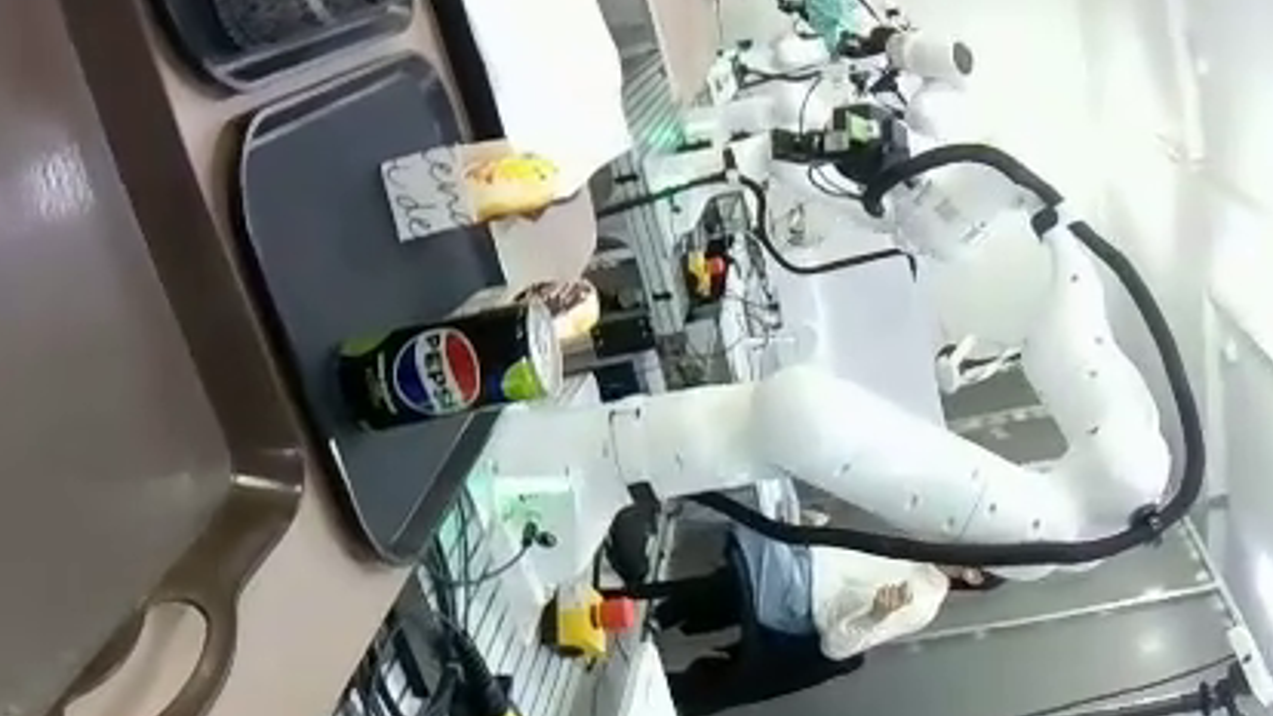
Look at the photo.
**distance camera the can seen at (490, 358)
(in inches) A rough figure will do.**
22 inches.

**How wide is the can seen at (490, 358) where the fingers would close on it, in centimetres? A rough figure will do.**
5 centimetres.

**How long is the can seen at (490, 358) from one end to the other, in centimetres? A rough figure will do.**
12 centimetres.

